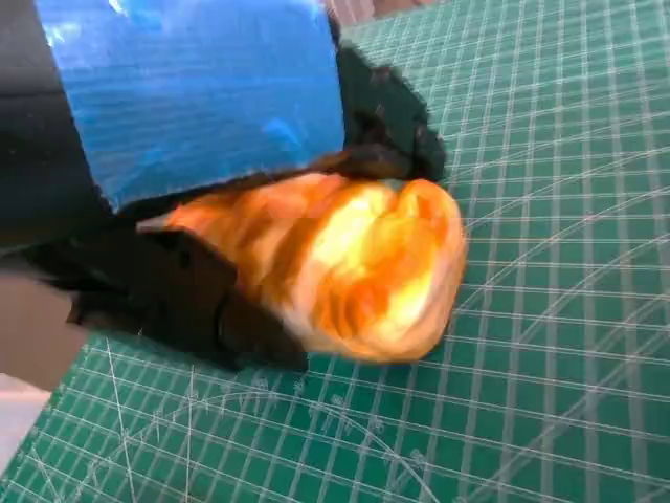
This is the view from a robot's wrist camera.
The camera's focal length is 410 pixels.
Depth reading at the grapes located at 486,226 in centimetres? I can't see the grapes here.
